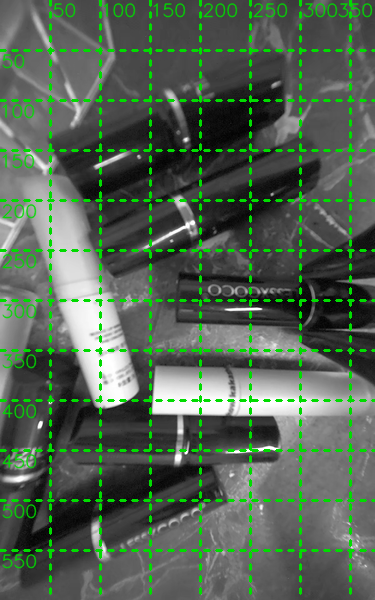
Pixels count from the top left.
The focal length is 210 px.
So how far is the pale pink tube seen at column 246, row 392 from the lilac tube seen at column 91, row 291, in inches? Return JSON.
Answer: {"answer_in": 2.6}
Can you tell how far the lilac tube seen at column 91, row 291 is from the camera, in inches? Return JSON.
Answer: {"answer_in": 2.9}
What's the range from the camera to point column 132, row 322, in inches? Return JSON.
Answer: {"answer_in": 3.6}
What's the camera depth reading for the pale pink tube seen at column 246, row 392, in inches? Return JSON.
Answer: {"answer_in": 3.2}
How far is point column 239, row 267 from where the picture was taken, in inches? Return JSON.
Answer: {"answer_in": 3.7}
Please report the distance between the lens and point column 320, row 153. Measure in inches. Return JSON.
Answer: {"answer_in": 3.6}
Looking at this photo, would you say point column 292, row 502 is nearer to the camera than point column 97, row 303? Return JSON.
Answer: {"answer": false}
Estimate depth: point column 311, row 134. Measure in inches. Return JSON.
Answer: {"answer_in": 3.5}
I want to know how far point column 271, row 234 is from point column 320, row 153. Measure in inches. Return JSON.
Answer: {"answer_in": 1.6}
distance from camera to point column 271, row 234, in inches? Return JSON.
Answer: {"answer_in": 3.7}
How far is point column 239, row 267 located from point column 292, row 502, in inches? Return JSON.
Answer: {"answer_in": 5.0}
